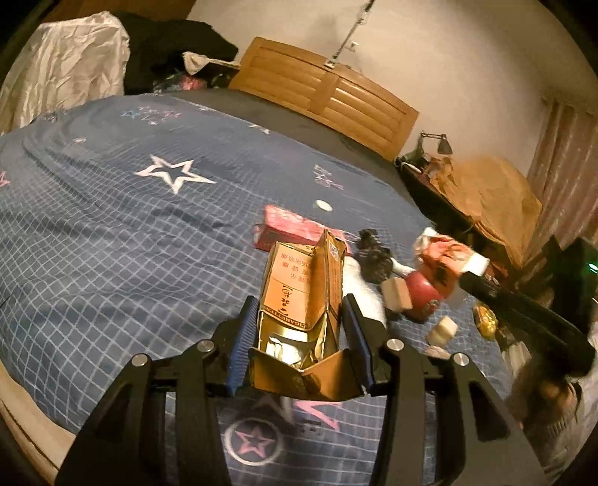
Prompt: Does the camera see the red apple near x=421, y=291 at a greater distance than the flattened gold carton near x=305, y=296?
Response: yes

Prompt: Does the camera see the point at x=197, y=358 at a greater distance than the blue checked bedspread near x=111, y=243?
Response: no

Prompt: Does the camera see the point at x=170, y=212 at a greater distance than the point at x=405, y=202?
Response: no

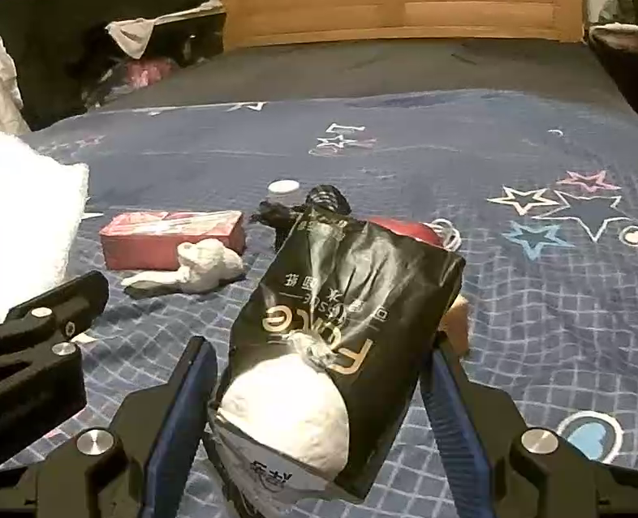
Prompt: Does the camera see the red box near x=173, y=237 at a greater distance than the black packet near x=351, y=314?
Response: yes

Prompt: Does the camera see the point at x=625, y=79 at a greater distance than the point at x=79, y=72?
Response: no

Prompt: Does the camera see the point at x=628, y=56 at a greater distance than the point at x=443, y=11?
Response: no

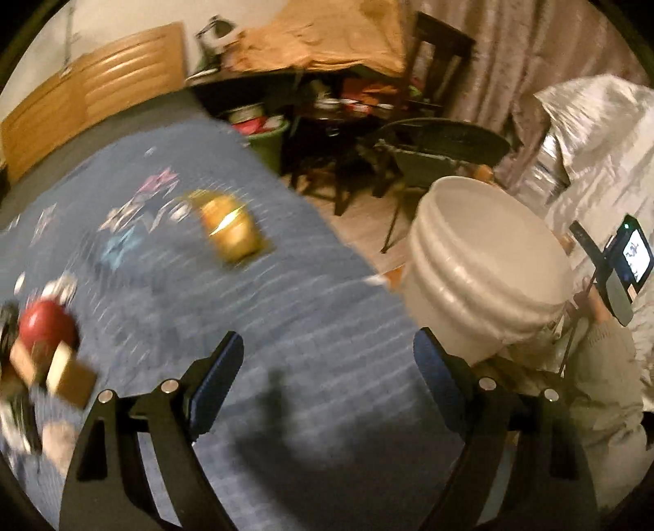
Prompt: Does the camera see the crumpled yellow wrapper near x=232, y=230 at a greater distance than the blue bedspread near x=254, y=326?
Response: yes

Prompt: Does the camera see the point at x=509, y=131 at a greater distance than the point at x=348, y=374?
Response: yes

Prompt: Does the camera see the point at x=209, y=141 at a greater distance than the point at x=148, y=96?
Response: no

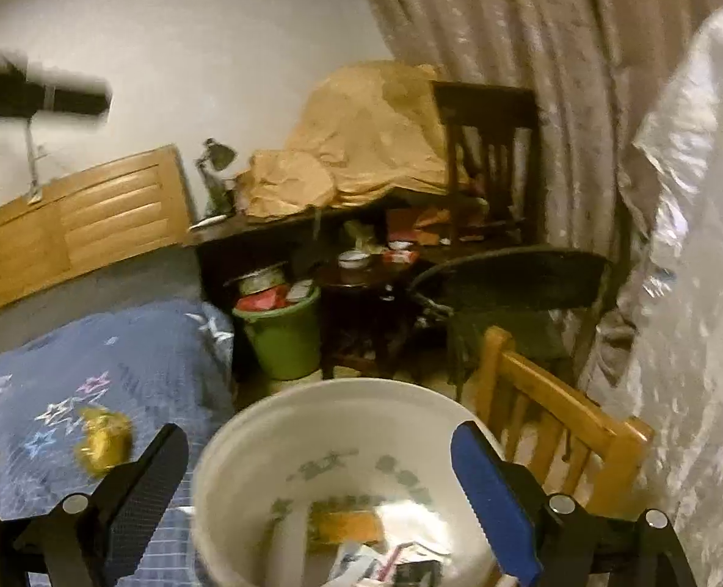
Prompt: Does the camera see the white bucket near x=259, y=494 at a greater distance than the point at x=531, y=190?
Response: no

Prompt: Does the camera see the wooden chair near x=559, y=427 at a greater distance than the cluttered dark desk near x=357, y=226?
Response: no

